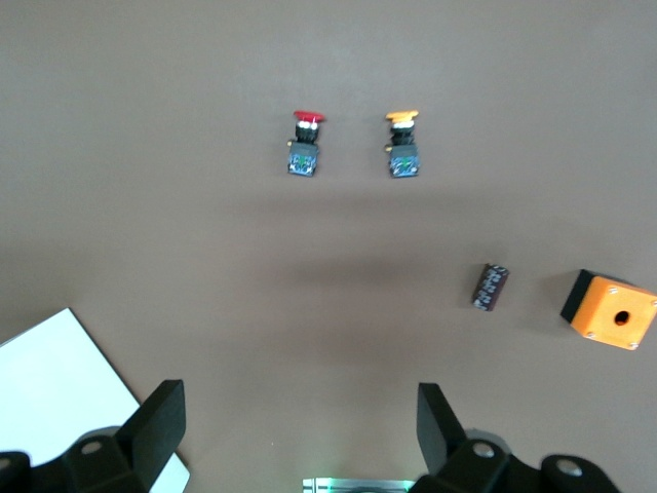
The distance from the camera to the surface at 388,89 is 500 millimeters.
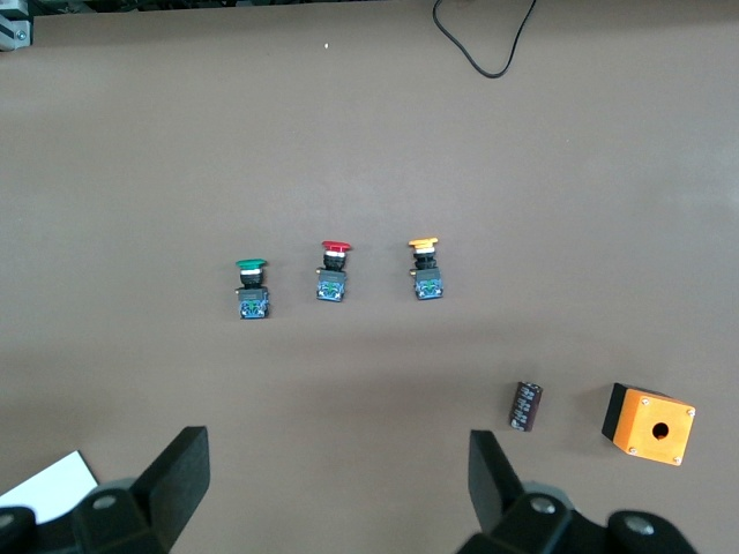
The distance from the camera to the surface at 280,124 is 607 millimeters.
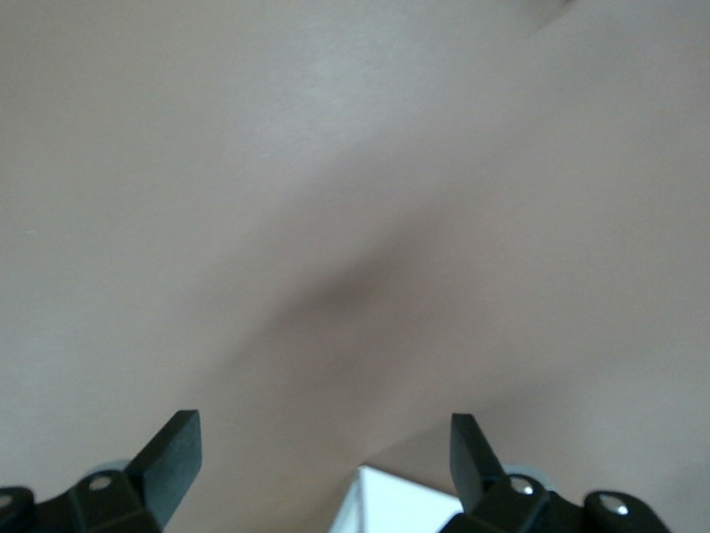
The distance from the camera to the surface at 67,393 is 366 millimeters.
